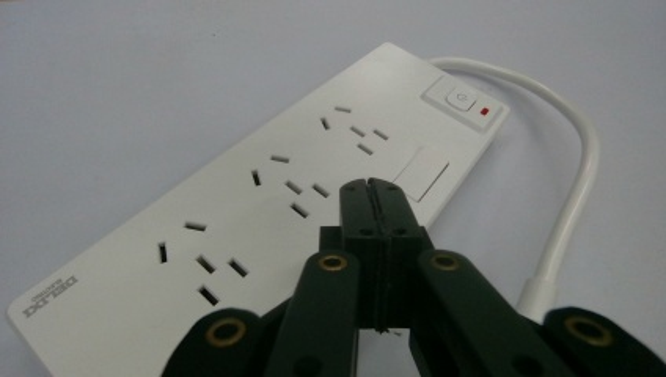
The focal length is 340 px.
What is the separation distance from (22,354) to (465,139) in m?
0.20

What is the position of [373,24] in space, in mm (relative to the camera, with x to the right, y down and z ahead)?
(31, -127, 263)

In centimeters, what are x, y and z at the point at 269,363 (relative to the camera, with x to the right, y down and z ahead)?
(-0.9, 2.5, 4.9)

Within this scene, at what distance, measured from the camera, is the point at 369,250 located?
0.08m

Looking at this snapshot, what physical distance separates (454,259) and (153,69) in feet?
0.68

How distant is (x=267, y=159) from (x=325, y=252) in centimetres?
7.9

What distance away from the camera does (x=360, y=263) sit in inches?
3.12

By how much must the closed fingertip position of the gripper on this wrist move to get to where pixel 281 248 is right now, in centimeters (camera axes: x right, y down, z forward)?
(-2.8, 1.4, 0.9)

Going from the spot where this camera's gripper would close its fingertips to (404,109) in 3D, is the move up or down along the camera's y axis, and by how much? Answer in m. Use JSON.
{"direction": "up", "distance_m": 0.048}

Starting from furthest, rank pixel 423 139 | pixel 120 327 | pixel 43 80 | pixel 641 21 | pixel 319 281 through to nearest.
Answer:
pixel 641 21 > pixel 43 80 > pixel 423 139 > pixel 120 327 > pixel 319 281

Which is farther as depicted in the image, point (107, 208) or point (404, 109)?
point (404, 109)

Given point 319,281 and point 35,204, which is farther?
point 35,204

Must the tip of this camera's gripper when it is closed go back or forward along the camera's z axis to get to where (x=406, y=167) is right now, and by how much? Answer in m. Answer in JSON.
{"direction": "forward", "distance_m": 0.038}

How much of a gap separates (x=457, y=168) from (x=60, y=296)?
6.15 inches

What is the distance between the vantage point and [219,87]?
20.4 cm

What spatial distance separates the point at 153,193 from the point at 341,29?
7.06 inches

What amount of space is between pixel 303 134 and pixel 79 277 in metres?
0.10

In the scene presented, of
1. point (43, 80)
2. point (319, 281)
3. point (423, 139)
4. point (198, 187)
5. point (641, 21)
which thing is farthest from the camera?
point (641, 21)

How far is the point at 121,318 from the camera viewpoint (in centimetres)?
10.4

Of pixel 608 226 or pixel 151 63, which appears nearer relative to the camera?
pixel 608 226

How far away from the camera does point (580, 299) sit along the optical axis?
0.497ft

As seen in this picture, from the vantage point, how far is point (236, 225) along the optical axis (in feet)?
0.41

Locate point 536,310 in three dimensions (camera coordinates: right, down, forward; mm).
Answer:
(67, 40, 112)

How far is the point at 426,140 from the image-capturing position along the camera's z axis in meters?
0.16

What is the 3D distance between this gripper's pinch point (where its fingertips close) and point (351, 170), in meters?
0.04

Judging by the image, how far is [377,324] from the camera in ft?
0.27

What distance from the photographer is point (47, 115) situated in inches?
6.97
